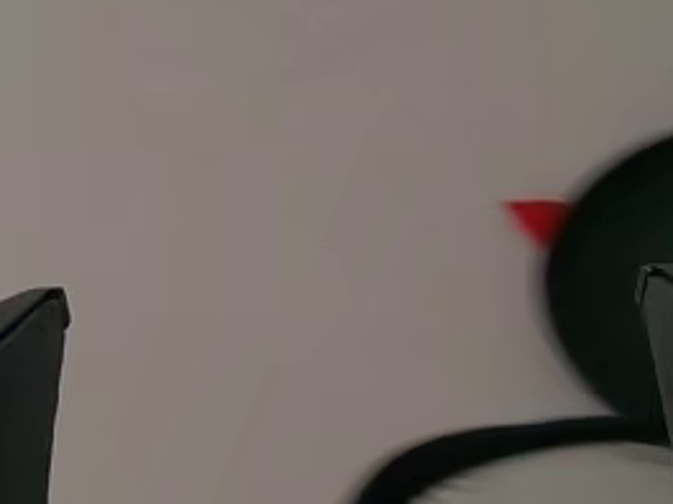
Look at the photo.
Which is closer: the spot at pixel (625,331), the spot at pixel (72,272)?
the spot at pixel (625,331)

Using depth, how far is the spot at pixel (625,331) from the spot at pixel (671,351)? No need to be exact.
23 cm

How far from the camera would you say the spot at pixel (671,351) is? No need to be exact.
11 cm

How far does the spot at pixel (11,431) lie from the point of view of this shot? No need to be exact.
10 cm

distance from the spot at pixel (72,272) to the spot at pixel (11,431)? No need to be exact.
34 cm

